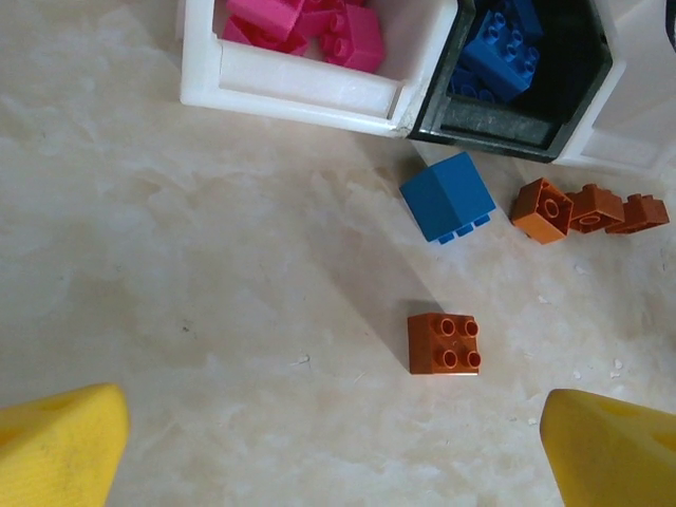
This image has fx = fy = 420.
To reach the orange brick at (597, 206), the blue lego at (449, 201) would have to move horizontally in the image, toward the right.
In the image, the orange brick at (597, 206) is, relative to the orange-brown lego at (442, 338), on the right.
Carrying the orange brick at (597, 206) to the pink brick at (353, 44) means a horizontal move to the left in the frame.
